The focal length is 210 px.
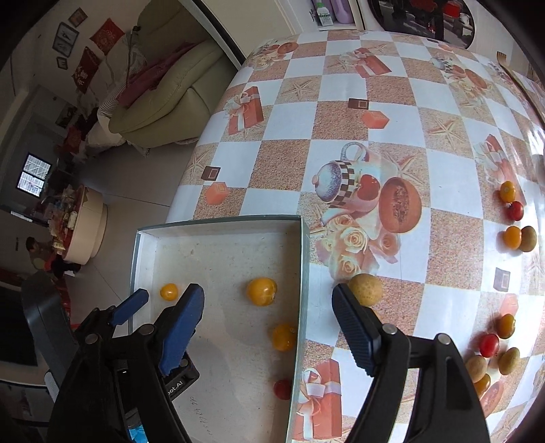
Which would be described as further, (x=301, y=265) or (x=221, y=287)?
(x=221, y=287)

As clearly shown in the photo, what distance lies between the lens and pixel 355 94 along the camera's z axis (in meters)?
0.20

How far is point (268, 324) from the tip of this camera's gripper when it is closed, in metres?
0.06

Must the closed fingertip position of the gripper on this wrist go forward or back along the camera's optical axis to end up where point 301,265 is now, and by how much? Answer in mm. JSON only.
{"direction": "forward", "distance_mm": 21}

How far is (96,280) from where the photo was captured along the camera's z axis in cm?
144.1

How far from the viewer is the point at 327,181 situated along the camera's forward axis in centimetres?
19.2

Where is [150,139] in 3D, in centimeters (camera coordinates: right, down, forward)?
(-78.4, -62.3, 114.2)

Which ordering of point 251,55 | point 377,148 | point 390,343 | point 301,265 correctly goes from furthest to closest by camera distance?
1. point 251,55
2. point 377,148
3. point 301,265
4. point 390,343

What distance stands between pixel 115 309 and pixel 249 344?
145 millimetres

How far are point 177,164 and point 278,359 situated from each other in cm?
135.6

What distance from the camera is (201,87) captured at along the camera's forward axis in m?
0.75

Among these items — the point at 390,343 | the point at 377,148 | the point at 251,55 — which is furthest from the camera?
the point at 251,55

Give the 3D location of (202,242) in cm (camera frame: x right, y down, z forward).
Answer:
(-7.2, 1.0, 22.7)

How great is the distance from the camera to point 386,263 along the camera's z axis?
0.15 metres

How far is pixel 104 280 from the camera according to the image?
1359 millimetres

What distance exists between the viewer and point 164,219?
115.3 centimetres

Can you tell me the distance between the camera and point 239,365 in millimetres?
172

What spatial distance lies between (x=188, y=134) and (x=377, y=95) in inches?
43.20

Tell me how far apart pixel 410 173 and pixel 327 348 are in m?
0.17

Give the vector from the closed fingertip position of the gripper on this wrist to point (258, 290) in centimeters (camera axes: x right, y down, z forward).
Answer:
(-0.9, 1.0, 3.6)

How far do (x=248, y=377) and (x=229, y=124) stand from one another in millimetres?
312

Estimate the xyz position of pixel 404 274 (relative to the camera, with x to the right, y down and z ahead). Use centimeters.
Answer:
(11.2, 3.4, 14.2)

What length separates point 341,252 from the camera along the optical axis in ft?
0.56

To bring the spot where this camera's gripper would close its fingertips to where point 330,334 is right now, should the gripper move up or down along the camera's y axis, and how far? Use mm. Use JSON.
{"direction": "down", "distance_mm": 48}

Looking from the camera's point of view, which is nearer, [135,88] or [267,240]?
[267,240]

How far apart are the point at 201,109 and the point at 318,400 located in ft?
3.48

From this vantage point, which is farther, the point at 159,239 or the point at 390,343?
the point at 159,239
